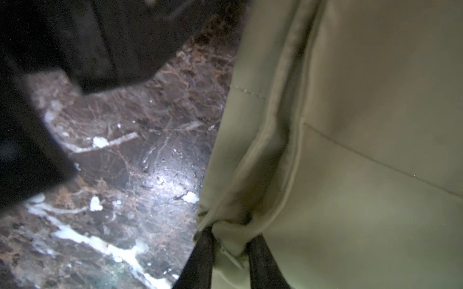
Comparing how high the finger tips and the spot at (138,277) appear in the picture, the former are higher.
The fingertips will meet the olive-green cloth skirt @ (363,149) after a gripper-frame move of 7 cm to the right, 5 cm up and 1 cm forward.
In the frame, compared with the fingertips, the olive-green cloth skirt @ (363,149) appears higher.
